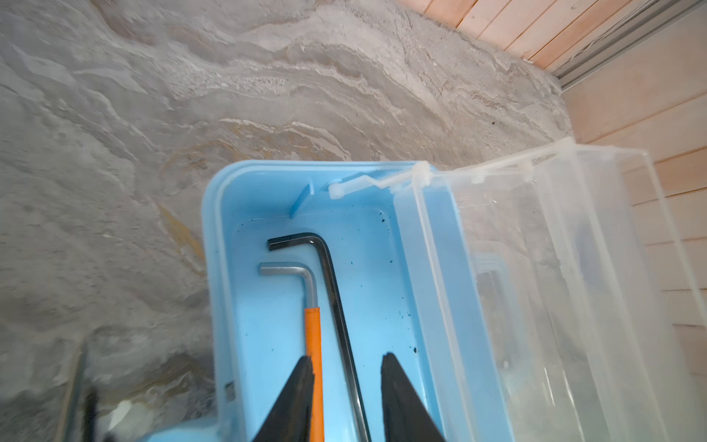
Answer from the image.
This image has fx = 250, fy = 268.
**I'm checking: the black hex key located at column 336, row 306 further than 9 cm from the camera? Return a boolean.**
True

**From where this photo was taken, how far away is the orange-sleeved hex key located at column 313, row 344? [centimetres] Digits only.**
17.5

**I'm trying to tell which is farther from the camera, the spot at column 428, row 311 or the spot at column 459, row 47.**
spot at column 459, row 47

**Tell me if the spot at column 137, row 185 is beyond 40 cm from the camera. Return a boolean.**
False

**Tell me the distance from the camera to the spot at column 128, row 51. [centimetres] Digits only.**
17.5

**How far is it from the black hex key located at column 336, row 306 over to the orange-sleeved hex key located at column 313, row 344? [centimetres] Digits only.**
3.1

